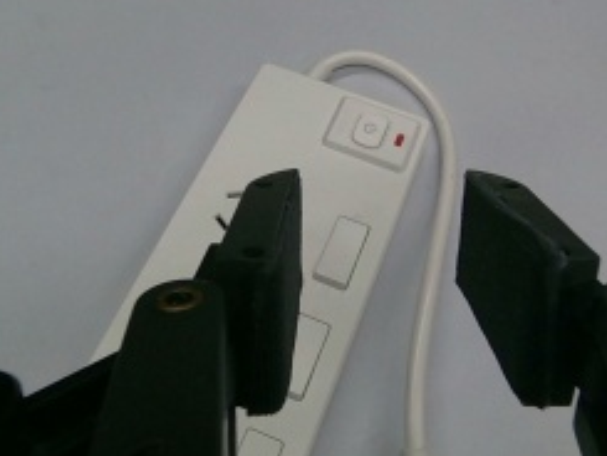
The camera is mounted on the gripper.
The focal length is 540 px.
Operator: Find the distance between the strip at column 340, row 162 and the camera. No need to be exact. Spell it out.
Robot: Two hundred thirty-one millimetres
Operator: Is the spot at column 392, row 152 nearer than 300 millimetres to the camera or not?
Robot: Yes
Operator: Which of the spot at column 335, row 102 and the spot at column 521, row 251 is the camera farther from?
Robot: The spot at column 335, row 102
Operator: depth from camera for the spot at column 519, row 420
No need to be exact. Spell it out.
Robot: Two hundred eleven millimetres
